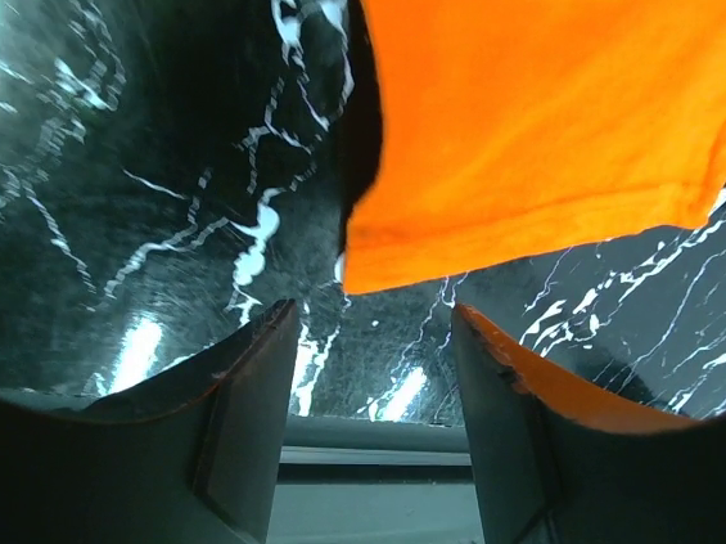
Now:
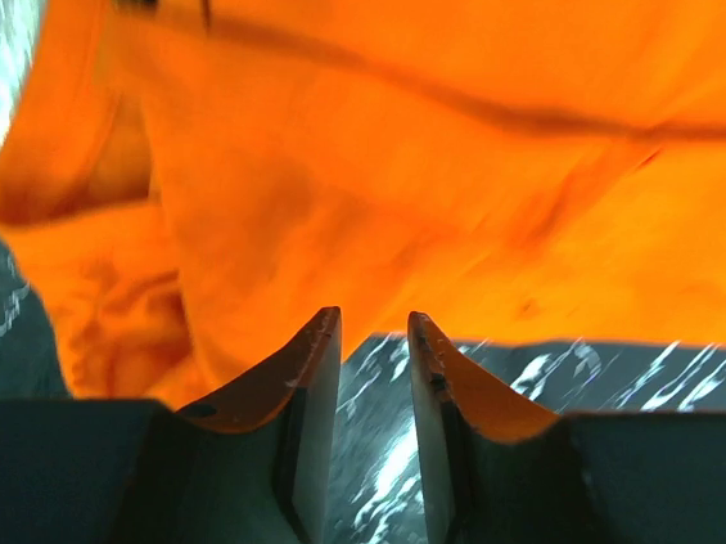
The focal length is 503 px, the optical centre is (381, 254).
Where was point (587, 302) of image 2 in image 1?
out of view
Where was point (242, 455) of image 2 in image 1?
on the gripper
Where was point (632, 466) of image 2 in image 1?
on the gripper
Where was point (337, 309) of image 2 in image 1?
on the gripper
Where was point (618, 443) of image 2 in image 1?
on the gripper
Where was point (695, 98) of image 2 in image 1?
out of view
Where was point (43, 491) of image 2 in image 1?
on the gripper
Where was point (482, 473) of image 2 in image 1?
on the gripper
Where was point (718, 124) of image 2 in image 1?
out of view
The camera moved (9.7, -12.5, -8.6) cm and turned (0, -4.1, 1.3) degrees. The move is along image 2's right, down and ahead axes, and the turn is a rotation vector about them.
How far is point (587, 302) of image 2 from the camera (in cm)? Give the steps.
Match in image 1: out of view, so can't triangulate
Estimated depth ≈ 25.3 cm
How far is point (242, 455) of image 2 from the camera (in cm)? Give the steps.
Match in image 1: it moves with the camera, so can't triangulate
Estimated depth ≈ 4.6 cm
